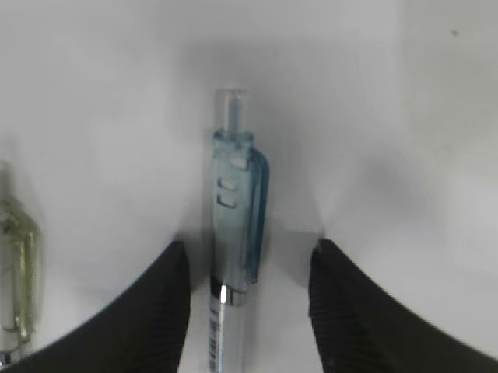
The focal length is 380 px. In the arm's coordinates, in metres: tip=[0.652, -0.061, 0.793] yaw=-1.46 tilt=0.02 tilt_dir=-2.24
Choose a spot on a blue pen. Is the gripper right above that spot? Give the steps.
Blue pen: at (232, 257)
Where the gripper would land: (246, 251)
Offset right in the picture ≈ -0.004 m
Offset up in the picture ≈ 0.006 m
Picture right, in the arm's axes = (cos(yaw), sin(yaw)) = (cos(-1.46), sin(-1.46)) = (0.111, -0.994)
Picture up, in the arm's axes = (-sin(yaw), cos(yaw)) = (0.994, 0.111)
Move = offset right · picture right + offset up · picture up = -0.004 · (0.111, -0.994) + 0.006 · (0.994, 0.111) = (0.006, 0.005) m
Goal = tip + move = (0.652, -0.061) + (0.006, 0.005) = (0.658, -0.056) m
Distance to move = √(0.006² + 0.005²) = 0.008 m
Lined up (within 0.02 m)? 0.008 < 0.02, so yes
